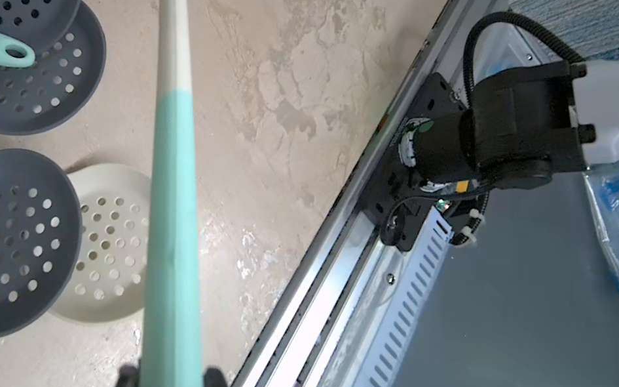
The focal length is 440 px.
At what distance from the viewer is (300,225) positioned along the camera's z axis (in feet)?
1.354

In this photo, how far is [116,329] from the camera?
0.294m

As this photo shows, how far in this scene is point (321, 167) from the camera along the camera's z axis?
436mm

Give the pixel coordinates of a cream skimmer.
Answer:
[171, 163]

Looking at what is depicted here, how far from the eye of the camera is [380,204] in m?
0.468

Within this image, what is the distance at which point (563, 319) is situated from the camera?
0.645m

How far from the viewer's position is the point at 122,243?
298 mm

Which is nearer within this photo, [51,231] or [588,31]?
[51,231]

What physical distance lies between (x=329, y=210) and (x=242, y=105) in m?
0.124

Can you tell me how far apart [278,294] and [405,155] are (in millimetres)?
194

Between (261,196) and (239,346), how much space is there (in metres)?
0.114

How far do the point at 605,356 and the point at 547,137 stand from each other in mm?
390

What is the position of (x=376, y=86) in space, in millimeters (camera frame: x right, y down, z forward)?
(65, -108, 502)

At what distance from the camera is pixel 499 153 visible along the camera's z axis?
422mm

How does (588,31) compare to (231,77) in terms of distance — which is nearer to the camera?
(231,77)

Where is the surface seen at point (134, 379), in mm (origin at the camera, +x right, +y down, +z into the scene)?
(-33, 33, 81)

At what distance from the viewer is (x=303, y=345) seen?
0.401 m

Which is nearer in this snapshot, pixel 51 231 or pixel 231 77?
pixel 51 231
